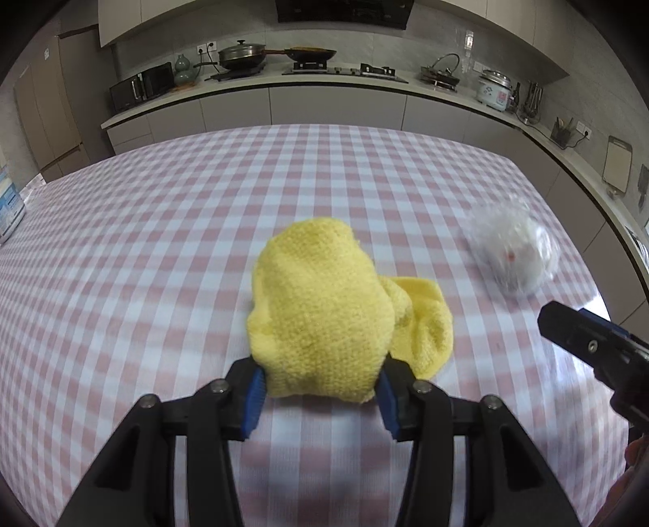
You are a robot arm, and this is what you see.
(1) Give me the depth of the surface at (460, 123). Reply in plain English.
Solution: The distance from the camera to the surface at (460, 123) is 114.9 cm.
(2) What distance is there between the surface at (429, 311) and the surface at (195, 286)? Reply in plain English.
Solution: Going straight from the surface at (429, 311) to the surface at (195, 286) covers 15.2 cm.
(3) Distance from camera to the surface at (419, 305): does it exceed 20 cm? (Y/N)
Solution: N
